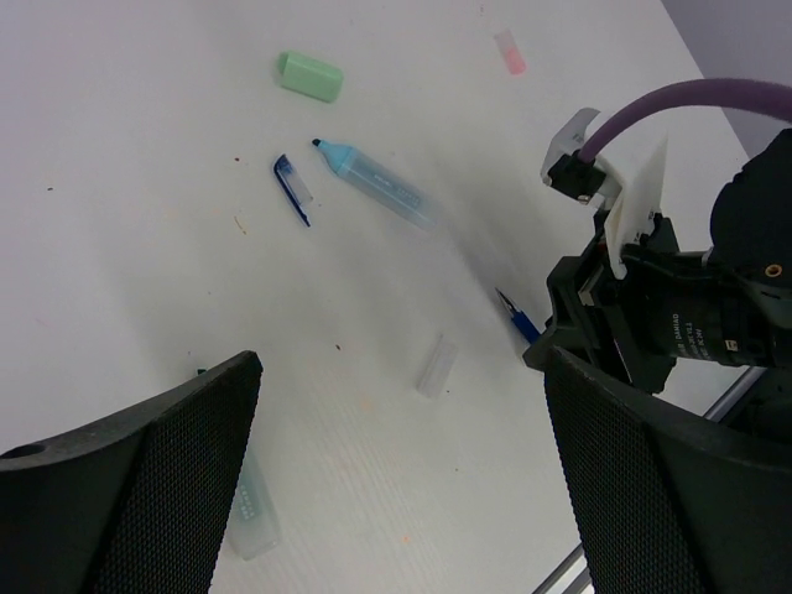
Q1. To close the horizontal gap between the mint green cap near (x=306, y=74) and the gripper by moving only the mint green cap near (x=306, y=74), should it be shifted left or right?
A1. right

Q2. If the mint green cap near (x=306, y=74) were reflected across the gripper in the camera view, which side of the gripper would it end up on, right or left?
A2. right

